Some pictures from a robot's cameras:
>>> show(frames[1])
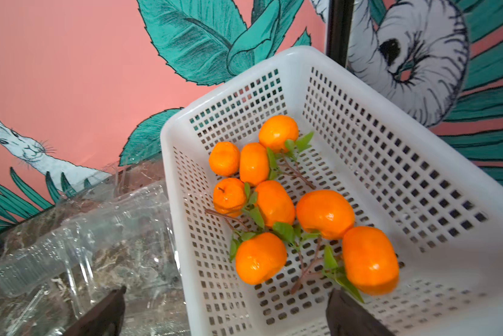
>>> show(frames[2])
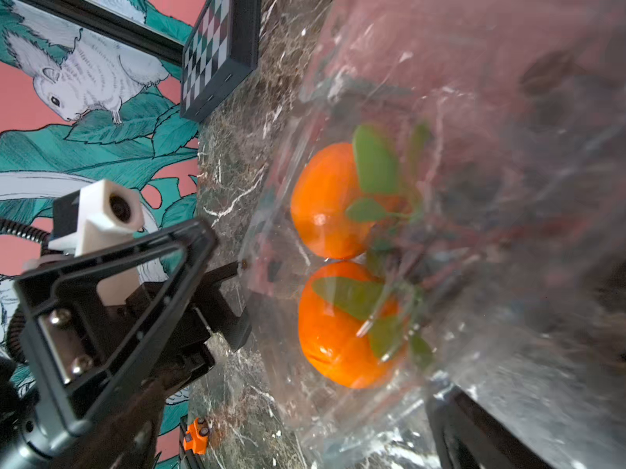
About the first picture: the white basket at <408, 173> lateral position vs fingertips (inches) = right 7.3
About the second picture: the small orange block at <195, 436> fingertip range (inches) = 16.7
